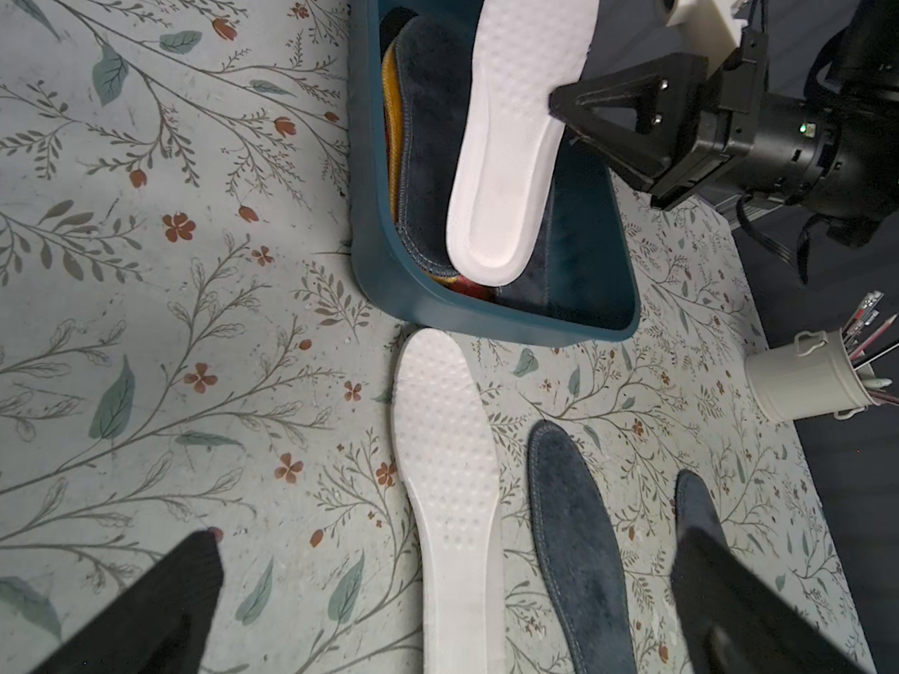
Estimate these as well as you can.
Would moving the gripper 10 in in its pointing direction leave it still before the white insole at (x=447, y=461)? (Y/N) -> N.
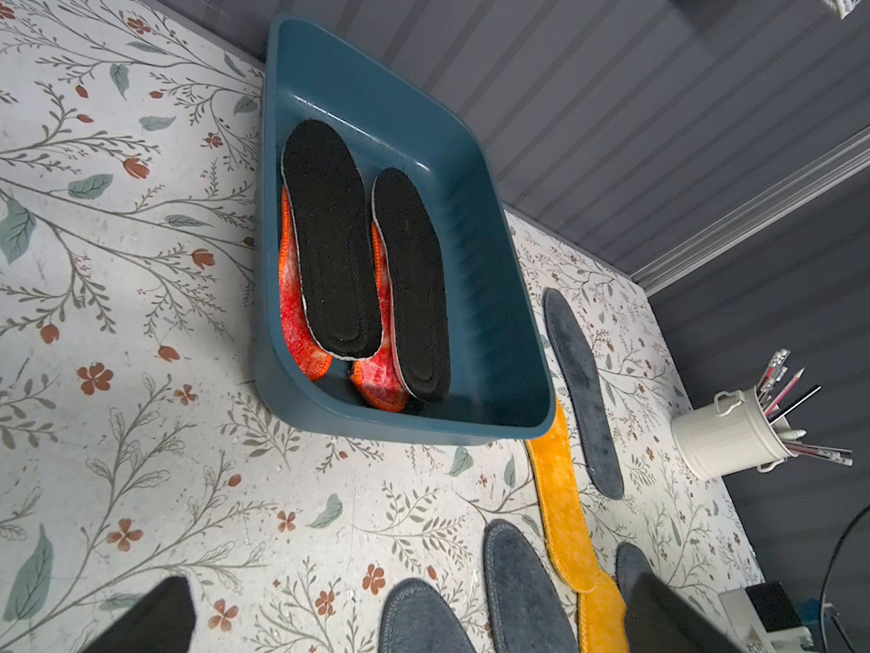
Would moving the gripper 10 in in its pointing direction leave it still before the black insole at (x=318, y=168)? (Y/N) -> Y.
